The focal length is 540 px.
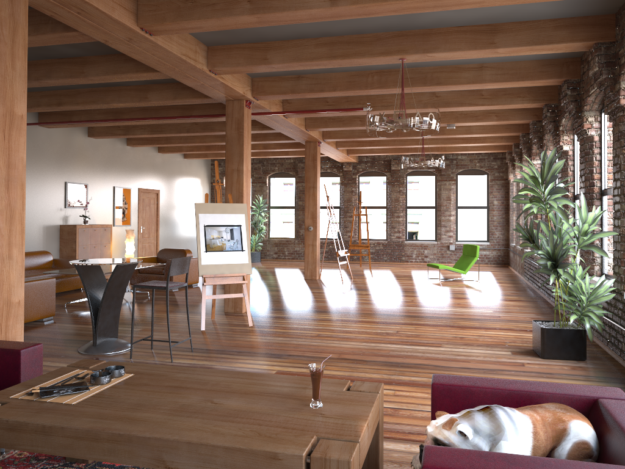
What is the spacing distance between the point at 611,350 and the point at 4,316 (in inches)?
217

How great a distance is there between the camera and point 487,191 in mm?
15909

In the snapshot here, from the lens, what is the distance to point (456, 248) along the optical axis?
52.4 ft

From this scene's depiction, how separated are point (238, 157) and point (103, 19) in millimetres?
3352

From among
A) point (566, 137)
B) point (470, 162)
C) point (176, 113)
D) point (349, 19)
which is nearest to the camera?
point (349, 19)

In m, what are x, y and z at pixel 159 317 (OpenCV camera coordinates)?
(-2.11, 1.48, 7.45)

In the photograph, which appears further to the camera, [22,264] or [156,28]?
[156,28]

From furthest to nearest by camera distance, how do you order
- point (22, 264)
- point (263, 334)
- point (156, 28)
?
1. point (263, 334)
2. point (156, 28)
3. point (22, 264)

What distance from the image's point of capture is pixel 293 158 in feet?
56.5

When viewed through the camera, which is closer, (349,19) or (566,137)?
(349,19)

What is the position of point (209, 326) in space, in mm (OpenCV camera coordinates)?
(-1309, 1479, 6842)

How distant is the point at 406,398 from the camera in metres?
4.14

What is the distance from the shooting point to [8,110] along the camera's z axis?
366cm

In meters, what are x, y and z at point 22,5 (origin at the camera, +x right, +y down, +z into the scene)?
(-2.02, -1.43, 3.78)

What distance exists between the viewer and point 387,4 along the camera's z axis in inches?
174

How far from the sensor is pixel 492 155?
51.6 ft

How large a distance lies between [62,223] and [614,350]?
32.8ft

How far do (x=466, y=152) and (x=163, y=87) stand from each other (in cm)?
889

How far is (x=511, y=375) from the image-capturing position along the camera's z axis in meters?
4.77

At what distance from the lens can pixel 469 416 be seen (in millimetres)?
2125

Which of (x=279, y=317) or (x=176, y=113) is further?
(x=176, y=113)

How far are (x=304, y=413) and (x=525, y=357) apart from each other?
3.82 metres

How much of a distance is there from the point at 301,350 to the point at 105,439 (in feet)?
11.9
